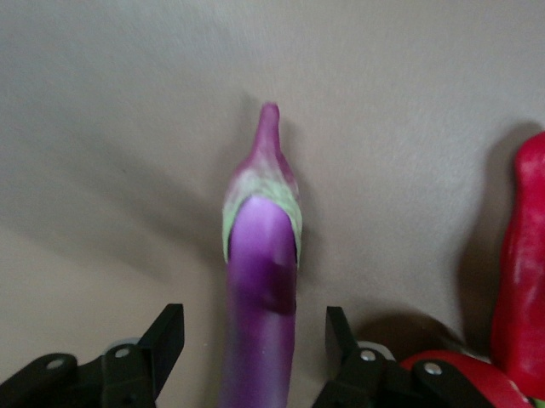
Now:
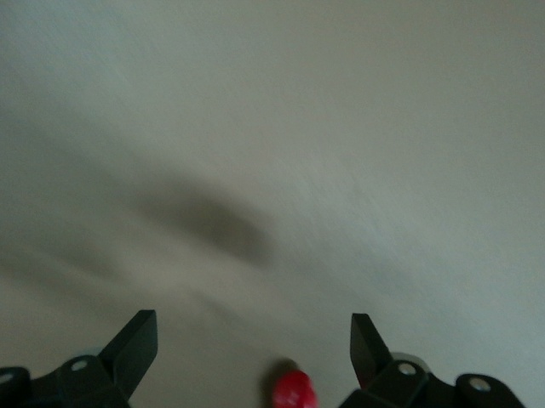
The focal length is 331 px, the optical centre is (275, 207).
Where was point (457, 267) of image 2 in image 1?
out of view
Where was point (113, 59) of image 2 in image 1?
out of view
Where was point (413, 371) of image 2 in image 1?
on the gripper
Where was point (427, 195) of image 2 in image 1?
out of view
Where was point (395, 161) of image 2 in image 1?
out of view
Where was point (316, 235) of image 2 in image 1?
out of view
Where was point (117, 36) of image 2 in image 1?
out of view
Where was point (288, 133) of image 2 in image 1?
out of view
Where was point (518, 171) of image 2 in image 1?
out of view
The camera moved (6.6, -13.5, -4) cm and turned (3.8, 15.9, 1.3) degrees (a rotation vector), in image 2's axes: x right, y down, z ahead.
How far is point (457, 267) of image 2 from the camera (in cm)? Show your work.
In image 1: out of view, so can't triangulate
Depth by eye ≈ 23.4 cm
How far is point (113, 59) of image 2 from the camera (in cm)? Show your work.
In image 1: out of view, so can't triangulate
Depth by eye ≈ 16.4 cm
